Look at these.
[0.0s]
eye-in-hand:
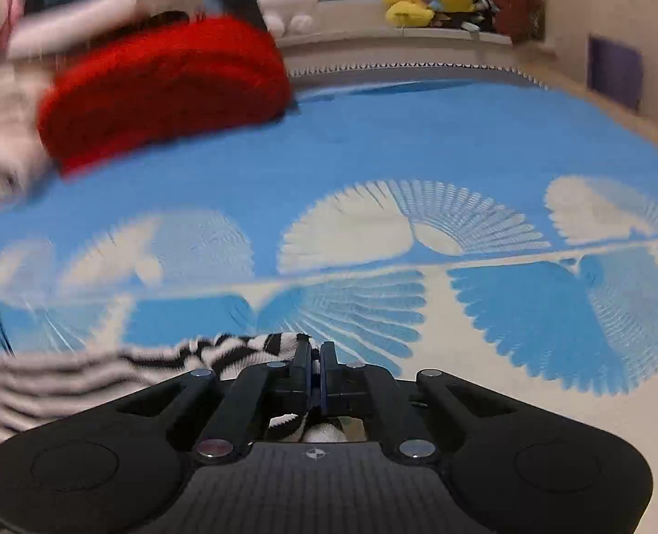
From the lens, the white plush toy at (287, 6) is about 88.6 cm away.
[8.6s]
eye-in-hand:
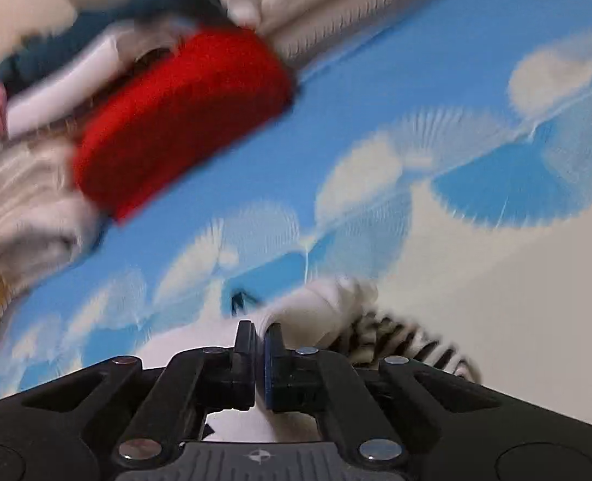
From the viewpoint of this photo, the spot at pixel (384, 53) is 80.5 cm away.
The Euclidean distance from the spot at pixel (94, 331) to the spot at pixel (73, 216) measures 43.3 cm.
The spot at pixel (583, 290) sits 25.0 cm from the camera.
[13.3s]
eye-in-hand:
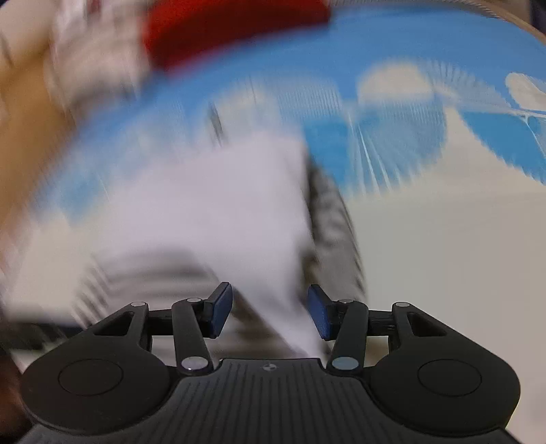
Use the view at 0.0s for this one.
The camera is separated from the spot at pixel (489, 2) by 88.3 cm.
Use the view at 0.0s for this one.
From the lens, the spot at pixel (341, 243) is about 32.4 cm away.
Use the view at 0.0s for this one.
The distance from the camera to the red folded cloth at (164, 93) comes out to 54.9 cm.
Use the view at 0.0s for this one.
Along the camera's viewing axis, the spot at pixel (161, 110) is 57.9 cm out.
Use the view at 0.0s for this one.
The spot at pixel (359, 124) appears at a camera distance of 57.5 cm.
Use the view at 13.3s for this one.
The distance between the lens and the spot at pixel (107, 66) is 61.8 cm.
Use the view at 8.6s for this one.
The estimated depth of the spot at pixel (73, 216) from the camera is 96.7 cm.
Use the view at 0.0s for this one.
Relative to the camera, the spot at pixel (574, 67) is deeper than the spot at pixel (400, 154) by 35.3 cm.
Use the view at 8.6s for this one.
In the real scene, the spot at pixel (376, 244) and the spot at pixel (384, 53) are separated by 56.6 cm, point to point.
